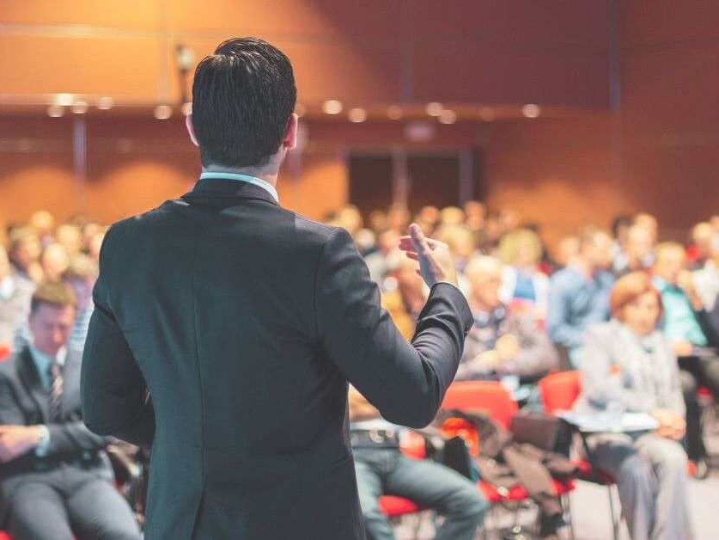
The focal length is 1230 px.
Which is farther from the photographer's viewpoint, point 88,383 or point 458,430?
point 458,430

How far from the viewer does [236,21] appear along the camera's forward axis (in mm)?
12866

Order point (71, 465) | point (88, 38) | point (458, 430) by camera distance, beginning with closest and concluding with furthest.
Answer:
point (71, 465) → point (458, 430) → point (88, 38)

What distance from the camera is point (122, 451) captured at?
5220 millimetres

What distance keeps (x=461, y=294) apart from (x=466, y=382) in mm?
4155

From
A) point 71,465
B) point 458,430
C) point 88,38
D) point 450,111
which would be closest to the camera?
point 71,465

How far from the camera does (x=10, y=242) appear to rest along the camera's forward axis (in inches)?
405

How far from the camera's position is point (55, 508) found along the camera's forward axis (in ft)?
14.7

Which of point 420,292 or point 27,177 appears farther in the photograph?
point 27,177

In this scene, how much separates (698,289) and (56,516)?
20.9ft

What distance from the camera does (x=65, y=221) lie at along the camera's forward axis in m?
14.8

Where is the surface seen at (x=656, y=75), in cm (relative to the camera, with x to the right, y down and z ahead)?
(354, -232, 1464)

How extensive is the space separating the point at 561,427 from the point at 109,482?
83.2 inches

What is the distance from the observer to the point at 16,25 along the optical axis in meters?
11.8

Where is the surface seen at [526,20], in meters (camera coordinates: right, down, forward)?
(1.92, -2.88, 14.18)

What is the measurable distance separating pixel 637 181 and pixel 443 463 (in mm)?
10369

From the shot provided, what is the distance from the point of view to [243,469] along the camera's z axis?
181 centimetres

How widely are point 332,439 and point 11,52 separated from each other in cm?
1070

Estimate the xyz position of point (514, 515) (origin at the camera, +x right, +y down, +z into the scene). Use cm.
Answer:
(83, 131, 659)

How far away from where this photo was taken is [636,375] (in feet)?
19.4

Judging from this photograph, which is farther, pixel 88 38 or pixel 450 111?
pixel 450 111

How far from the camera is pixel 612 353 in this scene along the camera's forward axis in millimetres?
5930

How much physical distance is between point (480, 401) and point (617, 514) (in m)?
1.60
